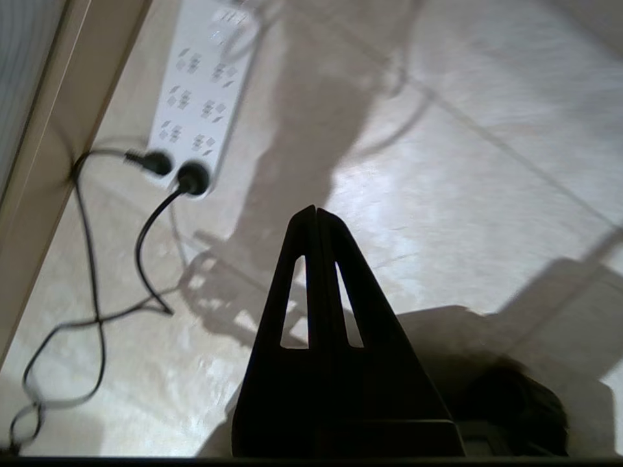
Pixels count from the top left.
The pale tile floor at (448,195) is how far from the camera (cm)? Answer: 51.9 cm
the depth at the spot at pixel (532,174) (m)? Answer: 0.504 m
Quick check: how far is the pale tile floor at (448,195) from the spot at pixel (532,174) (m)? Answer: 0.093 m
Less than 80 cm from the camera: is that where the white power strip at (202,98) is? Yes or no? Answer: Yes
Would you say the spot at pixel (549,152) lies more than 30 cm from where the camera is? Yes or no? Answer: Yes
